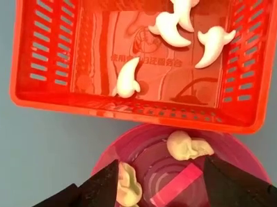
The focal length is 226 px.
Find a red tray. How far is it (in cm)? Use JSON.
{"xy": [49, 62], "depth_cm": 17.0}
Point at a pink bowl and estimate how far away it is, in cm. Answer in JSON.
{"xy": [237, 150], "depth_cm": 16.0}
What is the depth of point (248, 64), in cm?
14.4
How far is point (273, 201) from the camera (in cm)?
6.2
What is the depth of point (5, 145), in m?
0.219
